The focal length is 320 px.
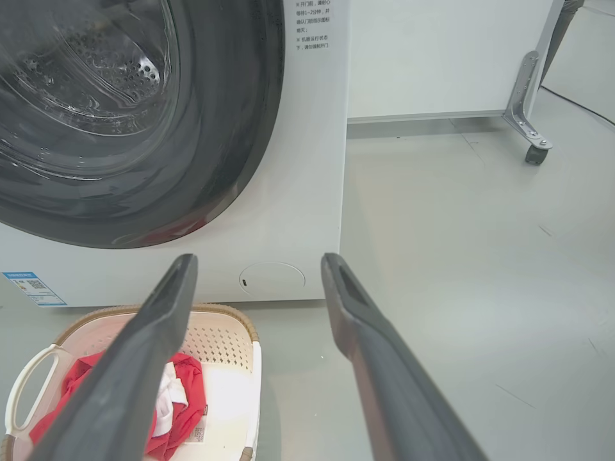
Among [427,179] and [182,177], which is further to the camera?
[427,179]

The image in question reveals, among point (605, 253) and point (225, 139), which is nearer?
point (225, 139)

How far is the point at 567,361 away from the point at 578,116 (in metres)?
0.95

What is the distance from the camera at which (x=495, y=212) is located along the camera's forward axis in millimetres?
770

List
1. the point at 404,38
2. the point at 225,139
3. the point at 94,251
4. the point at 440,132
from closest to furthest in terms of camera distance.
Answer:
the point at 225,139 < the point at 94,251 < the point at 404,38 < the point at 440,132

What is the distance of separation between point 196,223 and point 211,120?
13.3cm

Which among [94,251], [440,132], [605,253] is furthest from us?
[440,132]

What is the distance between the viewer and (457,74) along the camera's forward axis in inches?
36.16

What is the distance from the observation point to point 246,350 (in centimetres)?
44.2

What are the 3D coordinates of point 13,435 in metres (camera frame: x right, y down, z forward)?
(-0.333, 0.232, 0.299)

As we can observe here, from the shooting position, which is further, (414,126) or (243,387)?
(414,126)

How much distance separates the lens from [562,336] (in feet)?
1.74

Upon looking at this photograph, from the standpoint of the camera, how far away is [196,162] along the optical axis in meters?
0.35

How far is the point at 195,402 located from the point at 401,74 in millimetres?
907

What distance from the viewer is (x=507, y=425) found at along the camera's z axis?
434mm

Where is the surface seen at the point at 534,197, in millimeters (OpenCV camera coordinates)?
(524, -74, 802)

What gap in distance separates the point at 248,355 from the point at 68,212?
12.23 inches

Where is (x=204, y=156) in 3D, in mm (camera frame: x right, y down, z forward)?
(-113, -81, 346)

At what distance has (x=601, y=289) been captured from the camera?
59.6cm

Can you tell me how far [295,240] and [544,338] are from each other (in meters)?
0.43

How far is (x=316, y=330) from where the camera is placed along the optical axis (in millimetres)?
551

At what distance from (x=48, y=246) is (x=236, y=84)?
1.313 ft

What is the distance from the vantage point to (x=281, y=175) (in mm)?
399
